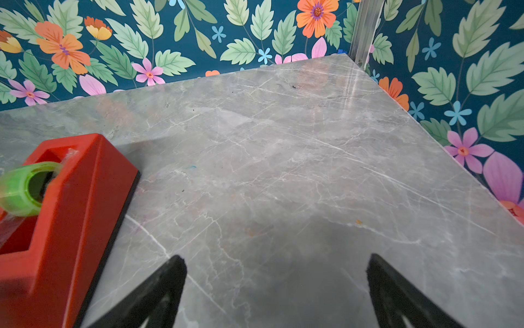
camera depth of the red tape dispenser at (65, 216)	141 millimetres
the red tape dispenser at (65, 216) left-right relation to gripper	left
